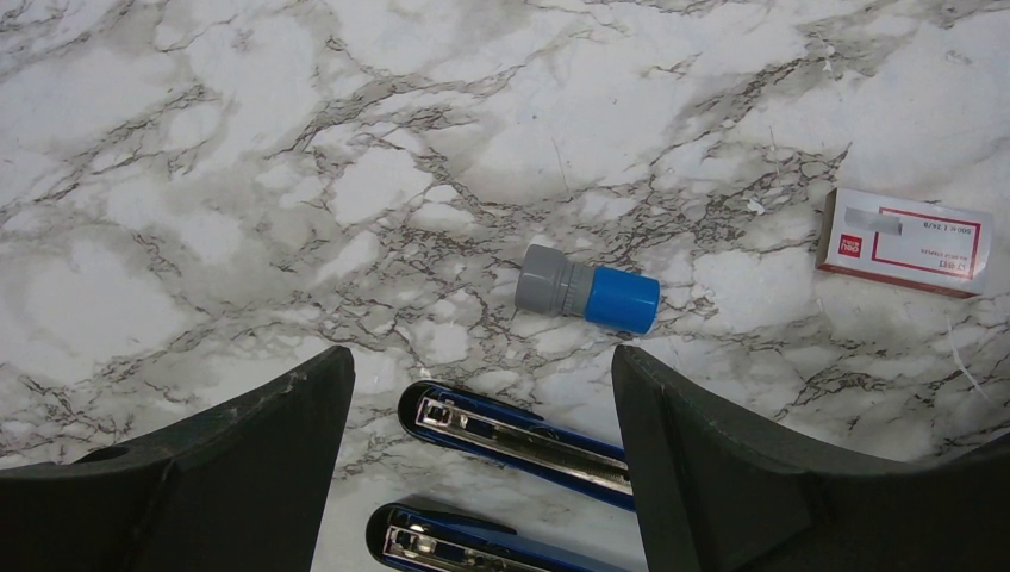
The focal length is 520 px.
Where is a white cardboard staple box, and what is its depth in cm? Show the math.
Pixel: (896, 241)
Edges: (897, 284), (912, 200)
Apparent span = sqrt((912 - 897)^2 + (284 - 200)^2) = 85 px
Physical span: about 4.1 cm
Distance from the camera = focal length * physical span / apparent span = 520 * 4.1 / 85 = 25.1 cm
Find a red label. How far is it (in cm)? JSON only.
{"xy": [850, 247], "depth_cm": 24.2}
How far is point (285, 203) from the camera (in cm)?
29.4
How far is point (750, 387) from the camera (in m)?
0.25
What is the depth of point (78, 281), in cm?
30.2
